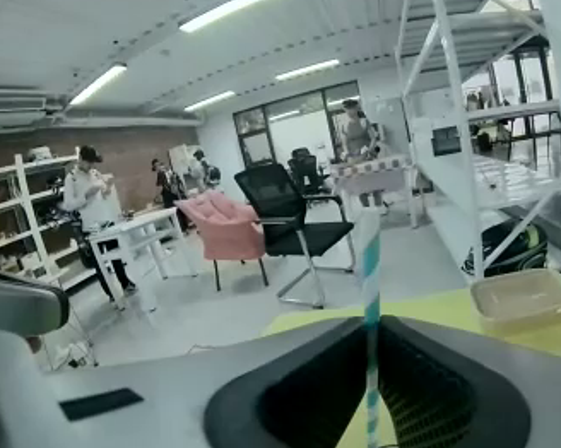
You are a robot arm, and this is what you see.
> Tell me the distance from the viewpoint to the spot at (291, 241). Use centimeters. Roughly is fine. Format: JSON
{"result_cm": 183}
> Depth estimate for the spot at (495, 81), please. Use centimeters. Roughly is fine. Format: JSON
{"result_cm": 375}
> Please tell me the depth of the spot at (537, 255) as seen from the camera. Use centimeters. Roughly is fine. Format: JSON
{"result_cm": 84}
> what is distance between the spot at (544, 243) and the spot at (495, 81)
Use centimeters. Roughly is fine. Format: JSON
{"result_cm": 550}
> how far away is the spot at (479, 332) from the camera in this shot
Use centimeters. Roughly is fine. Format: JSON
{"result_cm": 32}
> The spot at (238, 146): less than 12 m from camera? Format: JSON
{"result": true}
